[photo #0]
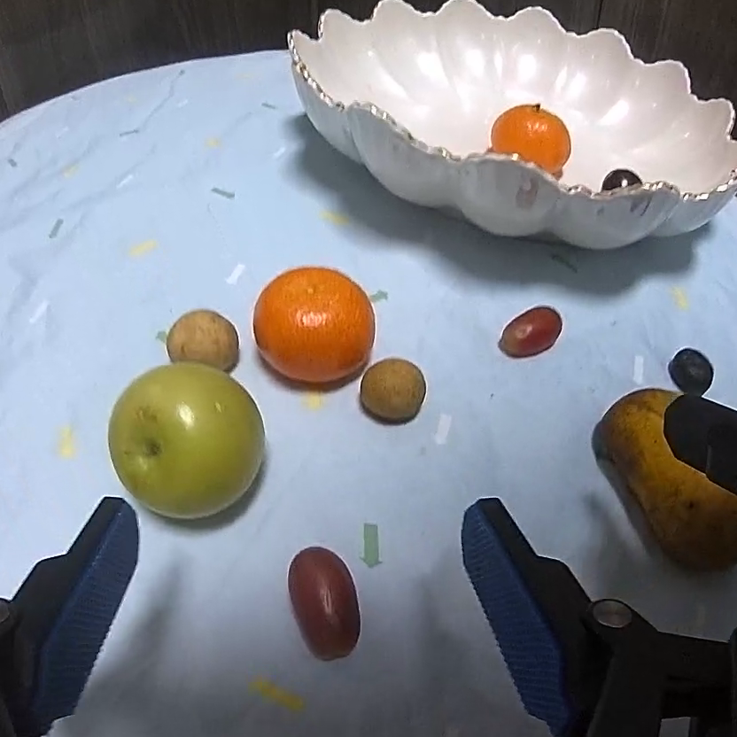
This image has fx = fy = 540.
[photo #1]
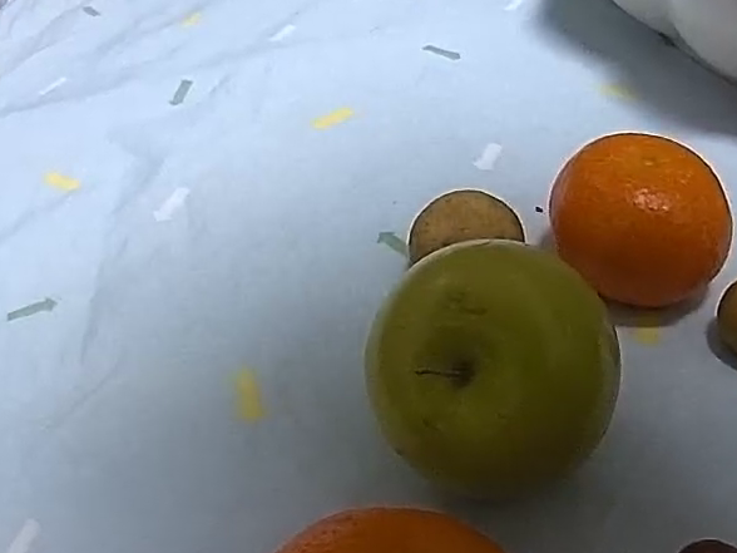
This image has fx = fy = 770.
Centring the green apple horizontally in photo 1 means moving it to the left.
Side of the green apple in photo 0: left.
